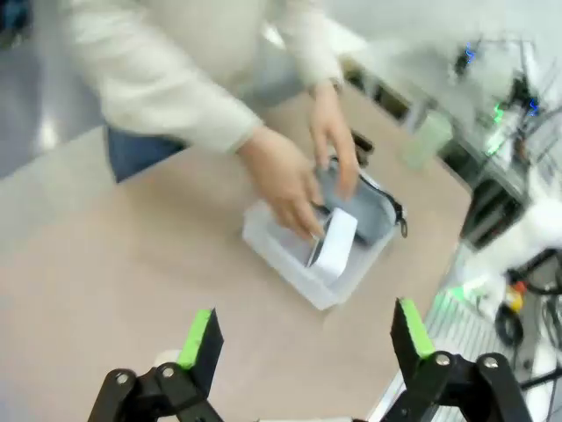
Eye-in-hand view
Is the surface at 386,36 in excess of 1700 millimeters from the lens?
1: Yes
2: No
1
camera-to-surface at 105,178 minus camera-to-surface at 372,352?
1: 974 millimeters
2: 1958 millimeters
1
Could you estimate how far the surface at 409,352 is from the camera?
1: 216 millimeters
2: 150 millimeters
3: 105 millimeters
3
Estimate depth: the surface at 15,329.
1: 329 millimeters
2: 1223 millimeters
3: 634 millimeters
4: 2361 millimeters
1
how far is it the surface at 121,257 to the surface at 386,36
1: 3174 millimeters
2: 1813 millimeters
1
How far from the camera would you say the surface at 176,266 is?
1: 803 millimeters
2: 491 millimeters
2
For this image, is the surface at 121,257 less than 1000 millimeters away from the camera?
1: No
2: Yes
2
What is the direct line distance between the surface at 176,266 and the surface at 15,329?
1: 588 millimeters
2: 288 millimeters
2
